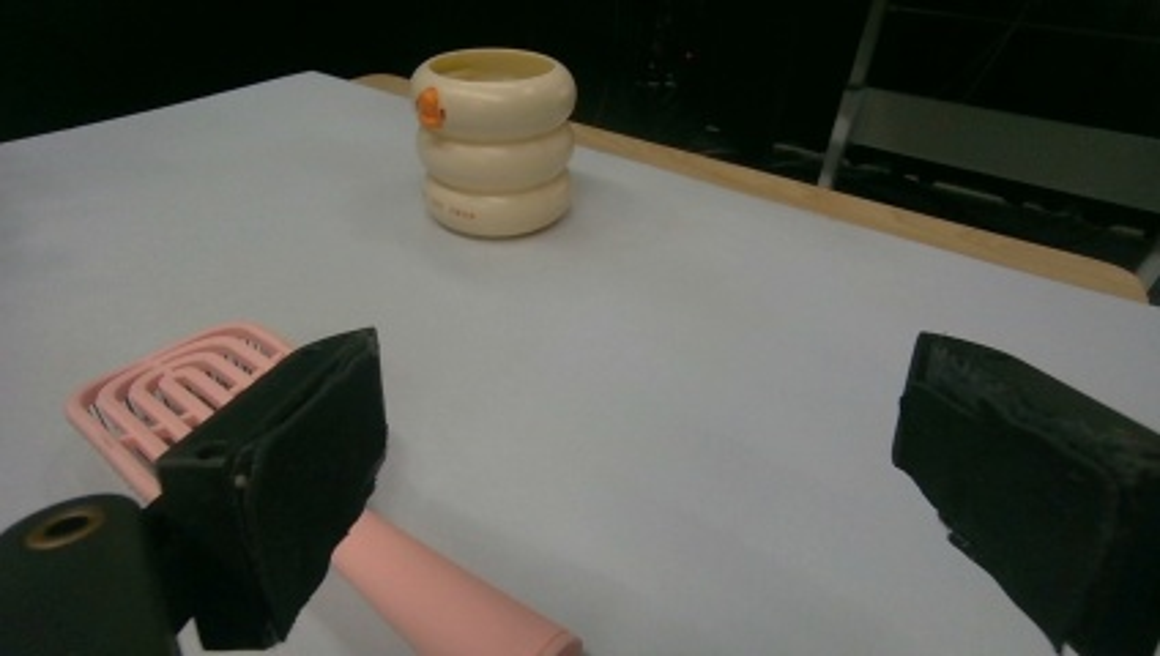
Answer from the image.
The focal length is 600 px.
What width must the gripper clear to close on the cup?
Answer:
97 millimeters
